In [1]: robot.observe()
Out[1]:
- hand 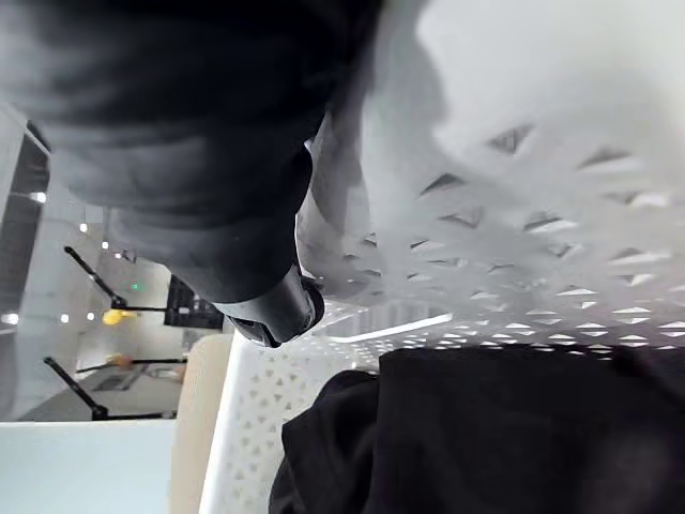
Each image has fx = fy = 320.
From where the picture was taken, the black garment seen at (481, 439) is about 0.106 meters away.
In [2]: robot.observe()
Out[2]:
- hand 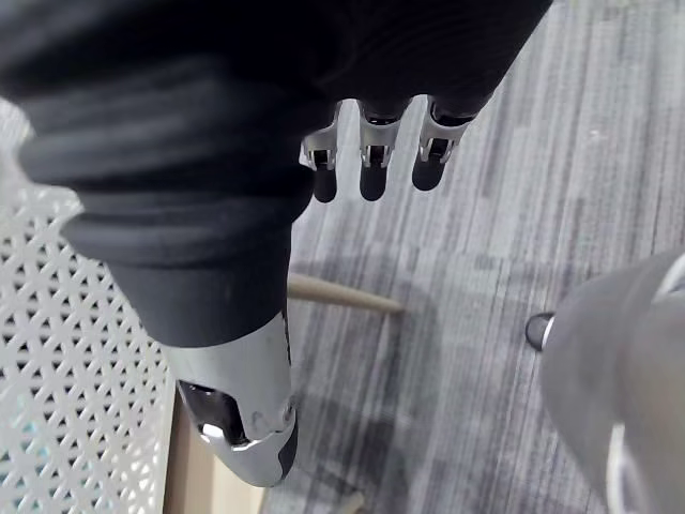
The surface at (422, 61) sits 0.066 meters from the camera.
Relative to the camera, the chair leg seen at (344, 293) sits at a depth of 0.395 meters.
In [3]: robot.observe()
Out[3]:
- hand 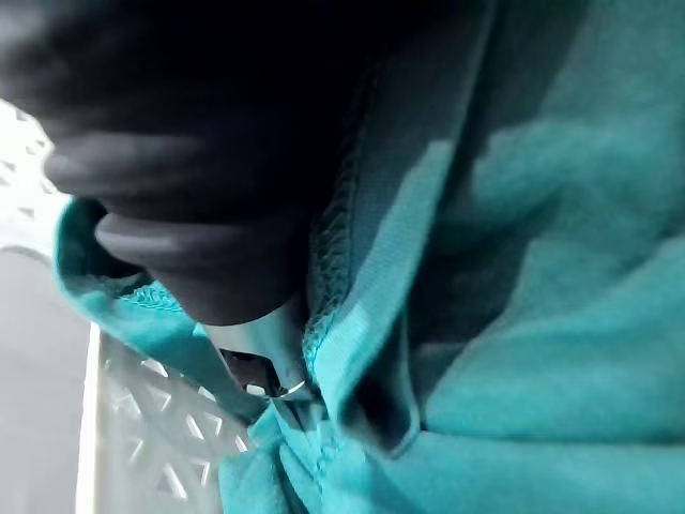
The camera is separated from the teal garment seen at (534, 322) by 0.065 meters.
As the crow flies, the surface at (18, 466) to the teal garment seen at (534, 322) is 0.267 meters.
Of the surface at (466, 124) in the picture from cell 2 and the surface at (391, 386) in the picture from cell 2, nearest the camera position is the surface at (466, 124) in the picture from cell 2.
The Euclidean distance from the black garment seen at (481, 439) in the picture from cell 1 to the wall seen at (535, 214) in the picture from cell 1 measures 0.083 meters.
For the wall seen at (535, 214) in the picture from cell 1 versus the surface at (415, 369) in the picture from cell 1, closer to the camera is the wall seen at (535, 214) in the picture from cell 1.
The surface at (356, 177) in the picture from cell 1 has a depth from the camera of 0.061 meters.
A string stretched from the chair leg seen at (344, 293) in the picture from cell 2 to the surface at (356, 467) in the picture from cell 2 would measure 0.365 meters.
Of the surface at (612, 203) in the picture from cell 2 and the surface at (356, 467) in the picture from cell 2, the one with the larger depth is the surface at (356, 467) in the picture from cell 2.
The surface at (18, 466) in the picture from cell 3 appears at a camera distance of 0.179 meters.
